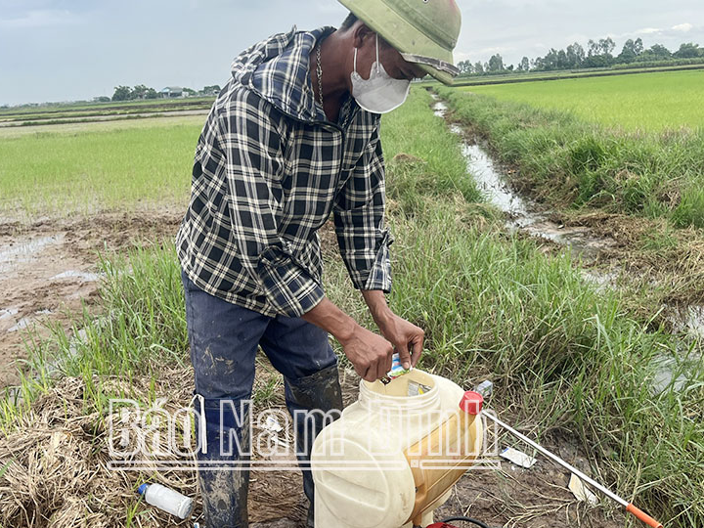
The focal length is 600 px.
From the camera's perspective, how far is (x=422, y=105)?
23.5 metres

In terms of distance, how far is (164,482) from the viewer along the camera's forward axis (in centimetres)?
190

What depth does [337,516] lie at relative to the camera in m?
1.36

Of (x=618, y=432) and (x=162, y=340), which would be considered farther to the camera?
(x=162, y=340)

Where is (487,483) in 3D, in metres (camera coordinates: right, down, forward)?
(0.45, 0.73, 2.03)

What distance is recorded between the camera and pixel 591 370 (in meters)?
2.42

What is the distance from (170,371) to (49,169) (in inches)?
336

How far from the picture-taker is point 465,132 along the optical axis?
14792mm

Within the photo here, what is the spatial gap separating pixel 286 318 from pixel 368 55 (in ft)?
2.30

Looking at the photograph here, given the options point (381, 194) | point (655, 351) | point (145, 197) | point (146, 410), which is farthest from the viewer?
point (145, 197)

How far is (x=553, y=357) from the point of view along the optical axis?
2536 millimetres

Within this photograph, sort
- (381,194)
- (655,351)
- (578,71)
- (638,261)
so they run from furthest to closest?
(578,71) → (638,261) → (655,351) → (381,194)

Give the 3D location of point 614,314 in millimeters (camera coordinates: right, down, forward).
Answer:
(1065, 205, 2516)

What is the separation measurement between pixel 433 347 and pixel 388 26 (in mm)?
1777

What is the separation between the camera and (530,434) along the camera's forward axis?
2268 millimetres

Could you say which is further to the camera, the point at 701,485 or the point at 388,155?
the point at 388,155

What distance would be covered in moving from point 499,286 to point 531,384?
524 millimetres

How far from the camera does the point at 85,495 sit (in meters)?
1.80

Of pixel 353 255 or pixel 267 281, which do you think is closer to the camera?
pixel 267 281

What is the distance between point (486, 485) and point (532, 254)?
2.10 metres

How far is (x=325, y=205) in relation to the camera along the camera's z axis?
1.48 meters

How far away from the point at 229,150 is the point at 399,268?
2.26 metres

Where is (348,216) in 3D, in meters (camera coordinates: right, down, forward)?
(-0.01, -0.13, 1.70)
